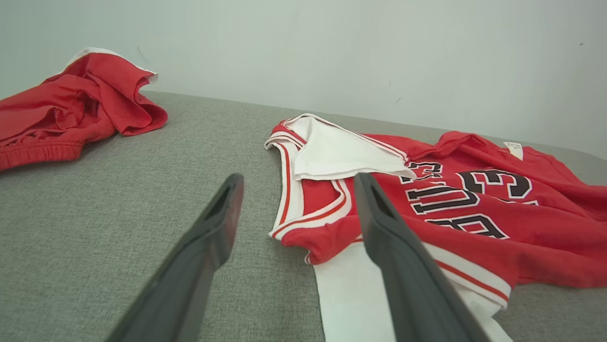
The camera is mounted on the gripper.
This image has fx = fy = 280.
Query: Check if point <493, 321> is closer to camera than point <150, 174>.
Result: Yes.
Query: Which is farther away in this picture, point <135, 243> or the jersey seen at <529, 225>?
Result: jersey seen at <529, 225>
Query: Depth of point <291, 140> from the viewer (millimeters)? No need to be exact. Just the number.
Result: 294
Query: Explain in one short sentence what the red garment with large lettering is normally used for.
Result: It is normally worn on the upper body, often as part of a sports uniform.
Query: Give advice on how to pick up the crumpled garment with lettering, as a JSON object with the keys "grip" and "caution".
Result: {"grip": "pinch a raised fold of the fabric", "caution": "lift slowly so the cloth does not snag or stretch"}
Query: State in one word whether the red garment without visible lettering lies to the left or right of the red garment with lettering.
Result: Left
